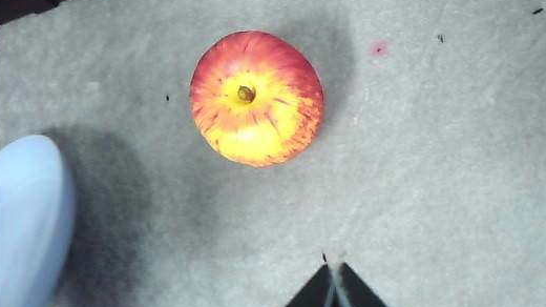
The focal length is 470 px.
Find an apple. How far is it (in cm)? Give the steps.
Position in the image: (257, 96)
Edge pixels: (214, 45), (298, 153)
Span in pixels = sqrt((298 - 214)**2 + (153 - 45)**2) = 137 px
Physical span ~ 7.5 cm
Depth = focal length * physical span / span in pixels = 470 * 7.5 / 137 = 25.7 cm
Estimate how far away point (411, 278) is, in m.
0.28
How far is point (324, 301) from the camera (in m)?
0.10
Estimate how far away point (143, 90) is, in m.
0.36
